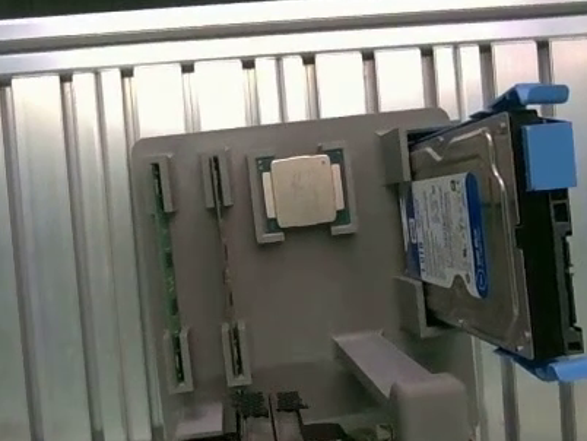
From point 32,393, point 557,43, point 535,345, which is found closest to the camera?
point 535,345

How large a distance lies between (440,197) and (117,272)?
20.6 centimetres

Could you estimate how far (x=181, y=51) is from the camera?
1.225 ft

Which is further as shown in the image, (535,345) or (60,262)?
(60,262)

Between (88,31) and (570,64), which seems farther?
(570,64)

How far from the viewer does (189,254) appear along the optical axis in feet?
1.202

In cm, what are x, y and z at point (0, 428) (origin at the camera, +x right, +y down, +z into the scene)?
(-19.2, 13.7, 35.9)

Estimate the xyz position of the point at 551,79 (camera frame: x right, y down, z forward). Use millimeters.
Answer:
(174, -96, 406)

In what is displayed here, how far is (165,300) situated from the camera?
1.111ft

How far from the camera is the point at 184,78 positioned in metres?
0.379

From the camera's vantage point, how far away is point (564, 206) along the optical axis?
9.46 inches

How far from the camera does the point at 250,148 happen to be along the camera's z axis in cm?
37.2

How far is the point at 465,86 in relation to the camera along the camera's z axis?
398mm

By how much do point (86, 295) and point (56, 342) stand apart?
0.037 metres

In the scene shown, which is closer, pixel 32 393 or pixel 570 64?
pixel 32 393

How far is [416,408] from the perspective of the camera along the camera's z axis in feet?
0.798

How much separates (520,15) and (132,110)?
272mm

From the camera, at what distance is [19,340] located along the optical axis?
360mm

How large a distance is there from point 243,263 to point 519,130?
0.192 meters

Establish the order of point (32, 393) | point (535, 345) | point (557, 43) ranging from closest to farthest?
point (535, 345)
point (32, 393)
point (557, 43)

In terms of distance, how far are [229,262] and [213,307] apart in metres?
0.031

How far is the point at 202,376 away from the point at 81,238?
0.120 metres

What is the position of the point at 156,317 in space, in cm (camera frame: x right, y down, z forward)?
(-8.9, 6.3, 36.8)
